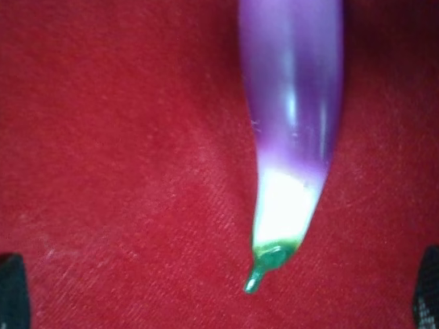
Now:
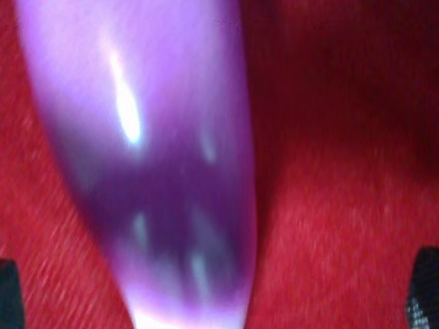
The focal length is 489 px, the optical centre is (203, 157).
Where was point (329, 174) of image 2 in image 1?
[368, 118]
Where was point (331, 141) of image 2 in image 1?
[371, 97]
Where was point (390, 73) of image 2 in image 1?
[405, 61]
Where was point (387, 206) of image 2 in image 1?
[400, 142]
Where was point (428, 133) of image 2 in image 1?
[425, 98]
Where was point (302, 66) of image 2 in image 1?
[358, 52]
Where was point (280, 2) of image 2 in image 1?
[350, 15]
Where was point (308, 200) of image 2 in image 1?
[354, 134]
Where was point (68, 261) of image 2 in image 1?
[210, 160]
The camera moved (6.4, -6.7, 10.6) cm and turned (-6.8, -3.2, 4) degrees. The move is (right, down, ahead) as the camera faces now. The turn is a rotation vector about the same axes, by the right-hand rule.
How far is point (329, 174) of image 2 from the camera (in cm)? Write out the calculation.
Match in image 1: (368, 118)
Lens distortion: small
Without the rotation = (368, 118) rotated by (6.8, 3.2, -4) degrees = (397, 44)
Disparity in y = 44 - 174 = -130 px
Pixels from centre = 44 - 157 = -113 px
Depth = (focal length * move down - pixels from centre * move ahead) / disparity = (489 * (-6.7) - (-113) * 10.6) / (-130) = (-3276.3 - (-1197.8)) / (-130) = -2078.5 / (-130) = 16.0 cm
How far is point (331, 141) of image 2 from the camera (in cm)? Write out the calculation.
Match in image 1: (371, 97)
Lens distortion: small
Without the rotation = (371, 97) rotated by (6.8, 3.2, -4) degrees = (400, 22)
Disparity in y = 22 - 141 = -119 px
Pixels from centre = 22 - 157 = -135 px
Depth = (focal length * move down - pixels from centre * move ahead) / disparity = (489 * (-6.7) - (-135) * 10.6) / (-119) = (-3276.3 - (-1431)) / (-119) = -1845.3 / (-119) = 15.5 cm
